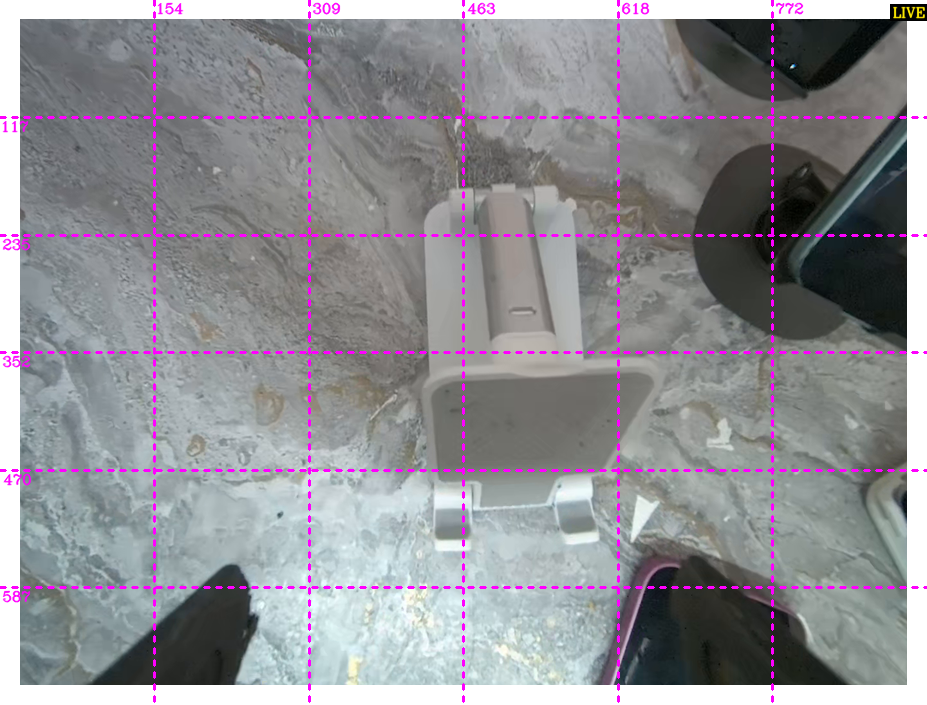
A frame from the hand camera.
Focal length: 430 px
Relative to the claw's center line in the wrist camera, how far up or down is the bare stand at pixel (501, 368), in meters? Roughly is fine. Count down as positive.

-0.03

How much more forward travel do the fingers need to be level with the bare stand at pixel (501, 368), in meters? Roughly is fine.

0.03

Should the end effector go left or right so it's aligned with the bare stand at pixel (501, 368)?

right

